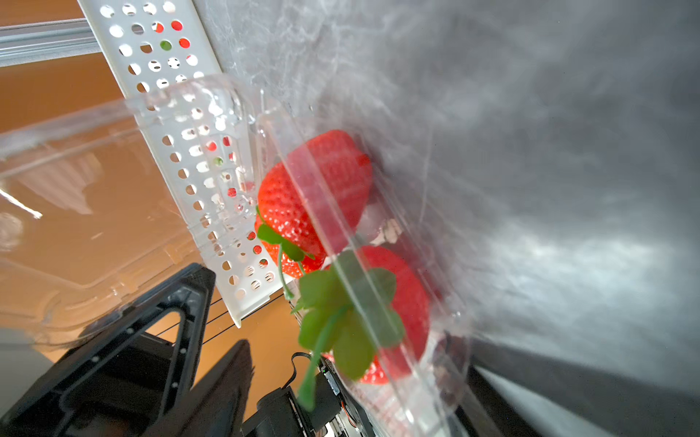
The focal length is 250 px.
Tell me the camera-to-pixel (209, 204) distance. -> The camera is separated from pixel (209, 204) by 0.240 metres.
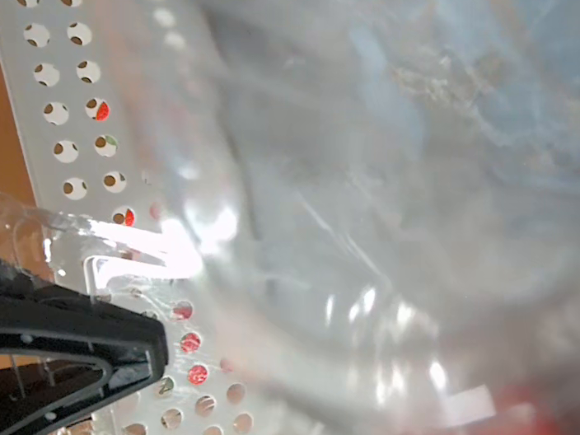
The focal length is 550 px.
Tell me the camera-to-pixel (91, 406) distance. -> The camera is separated from pixel (91, 406) by 0.180 metres.
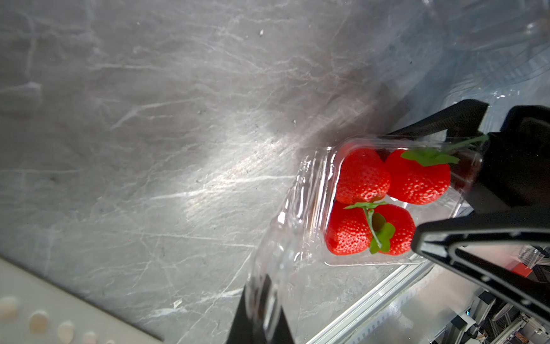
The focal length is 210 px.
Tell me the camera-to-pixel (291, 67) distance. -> The camera is separated from pixel (291, 67) by 0.120 metres.
